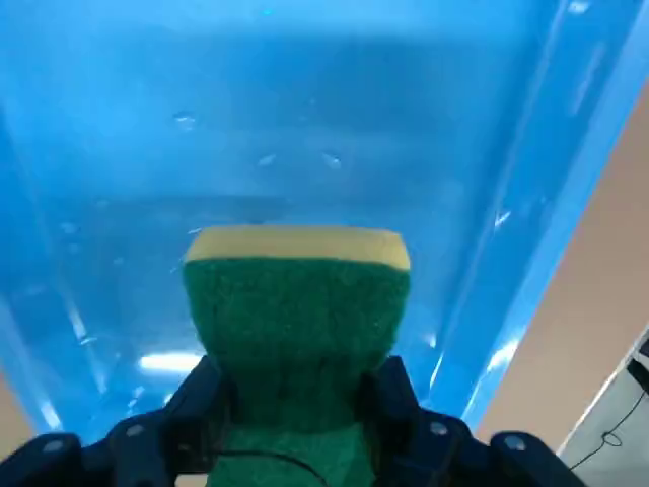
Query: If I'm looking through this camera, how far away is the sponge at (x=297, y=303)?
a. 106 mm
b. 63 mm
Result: a.
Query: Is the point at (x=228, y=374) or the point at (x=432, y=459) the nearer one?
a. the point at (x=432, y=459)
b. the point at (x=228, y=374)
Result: a.
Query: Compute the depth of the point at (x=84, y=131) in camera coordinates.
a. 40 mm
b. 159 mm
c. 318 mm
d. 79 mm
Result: b.
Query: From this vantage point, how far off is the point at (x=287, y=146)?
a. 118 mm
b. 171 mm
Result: b.
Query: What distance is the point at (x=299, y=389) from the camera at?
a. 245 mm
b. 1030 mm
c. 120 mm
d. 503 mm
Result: c.
